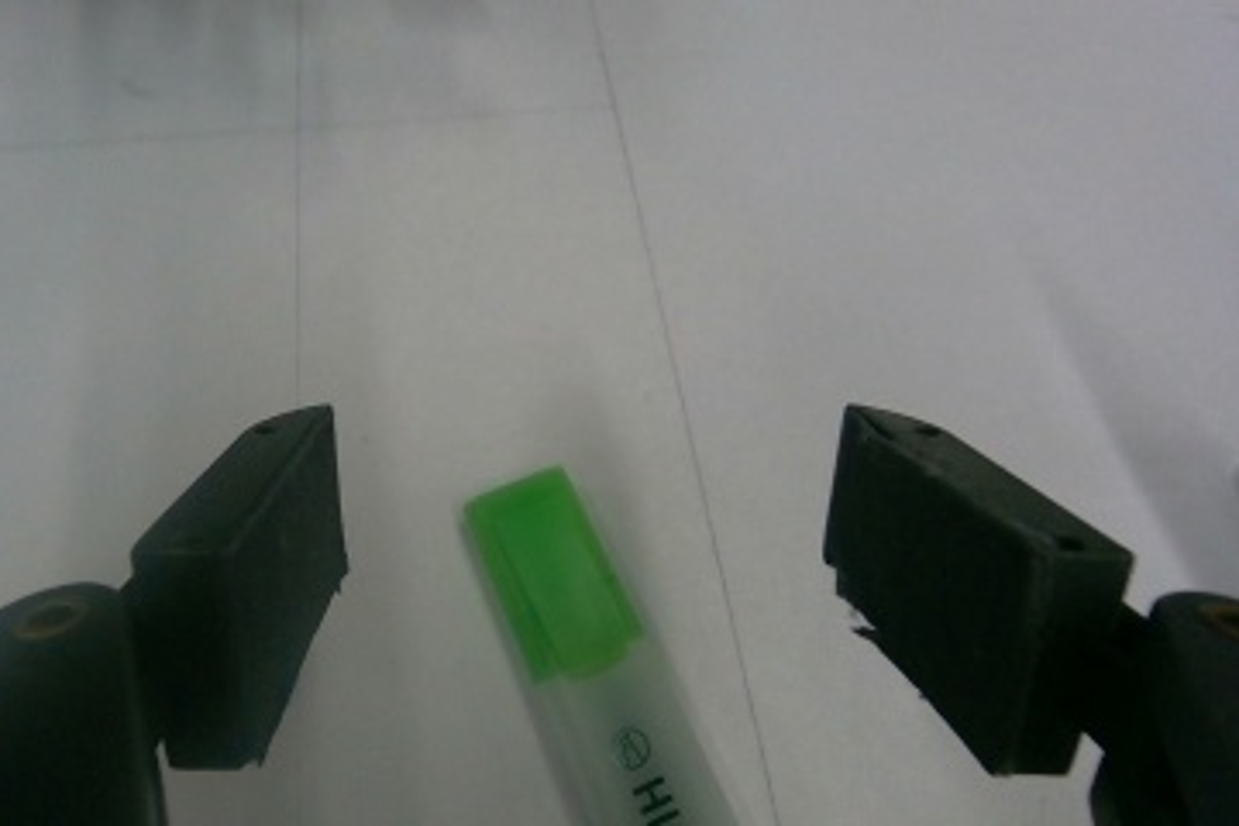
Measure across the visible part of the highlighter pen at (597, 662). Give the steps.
Physical size: about 2.5 cm
Edge pixels: (530, 692), (650, 640)
Apparent size = sqrt((650 - 530)^2 + (692 - 640)^2) = 131 px
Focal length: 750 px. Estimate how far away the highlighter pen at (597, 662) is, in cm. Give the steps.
Distance = focal length * physical size / apparent size = 750 * 2.5 / 131 = 14.3 cm
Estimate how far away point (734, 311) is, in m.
0.19
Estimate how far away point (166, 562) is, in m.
0.07
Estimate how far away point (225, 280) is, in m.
0.19
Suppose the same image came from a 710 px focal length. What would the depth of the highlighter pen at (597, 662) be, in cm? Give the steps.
Distance = focal length * physical size / apparent size = 710 * 2.5 / 131 = 13.5 cm
